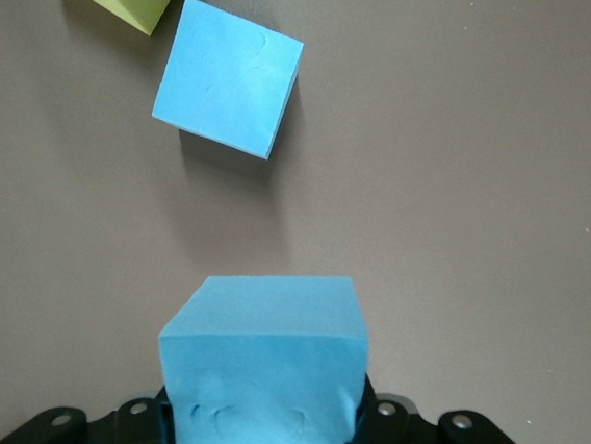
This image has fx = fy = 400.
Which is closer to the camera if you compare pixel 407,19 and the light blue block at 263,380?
the light blue block at 263,380

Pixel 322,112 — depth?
about 264 mm

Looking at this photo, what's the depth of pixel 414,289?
about 282 mm

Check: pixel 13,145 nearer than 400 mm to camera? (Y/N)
Y

